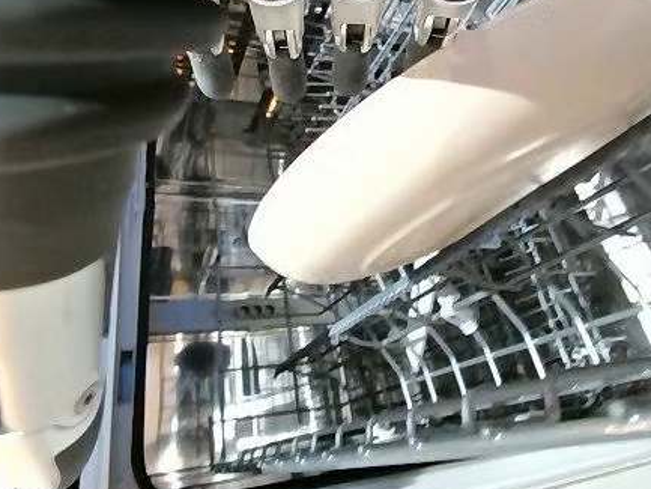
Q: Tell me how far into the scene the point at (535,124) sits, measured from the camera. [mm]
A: 115 mm
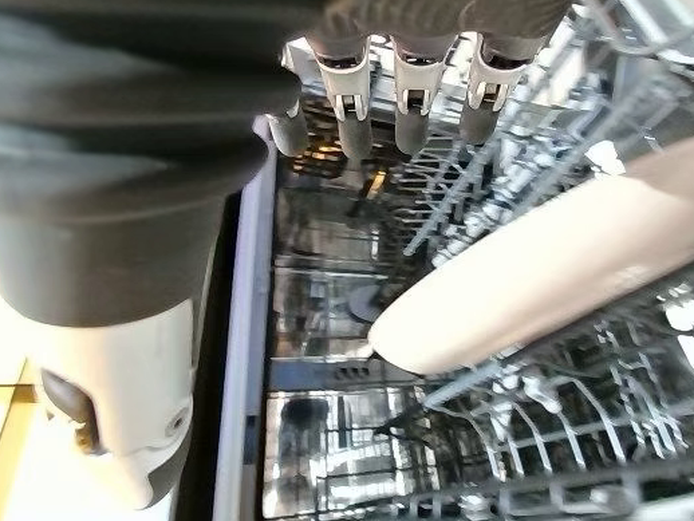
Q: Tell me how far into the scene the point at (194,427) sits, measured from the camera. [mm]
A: 273 mm
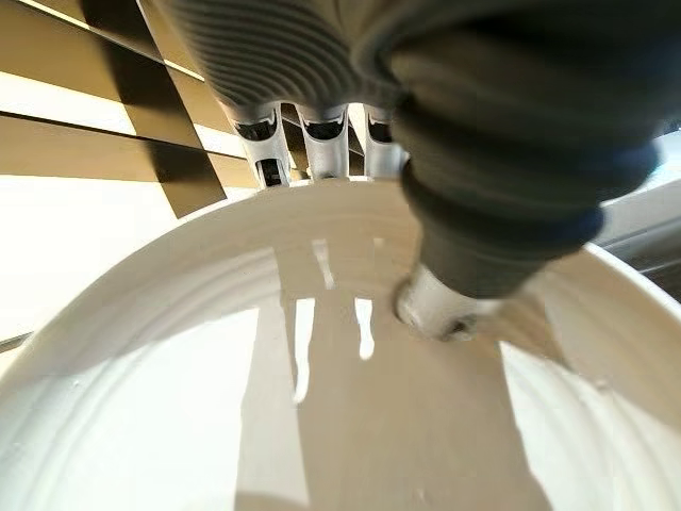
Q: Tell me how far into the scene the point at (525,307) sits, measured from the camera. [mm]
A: 94 mm
